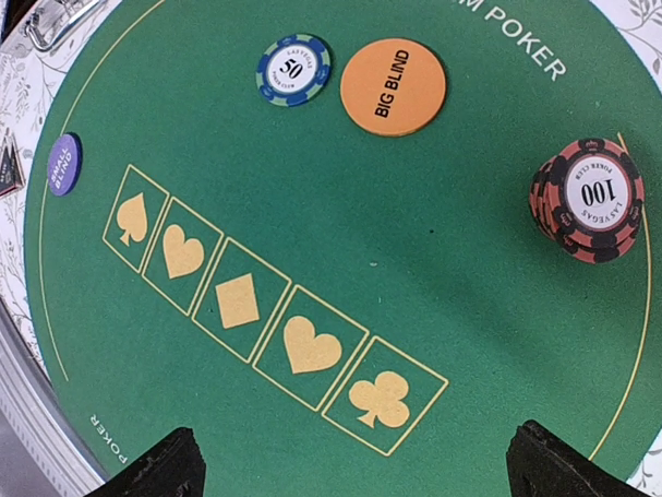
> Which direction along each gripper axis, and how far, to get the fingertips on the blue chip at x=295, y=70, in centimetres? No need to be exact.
3cm to the left, 10cm up and 13cm forward
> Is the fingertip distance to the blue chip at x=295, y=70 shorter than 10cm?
nope
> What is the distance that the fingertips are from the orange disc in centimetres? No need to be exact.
15cm
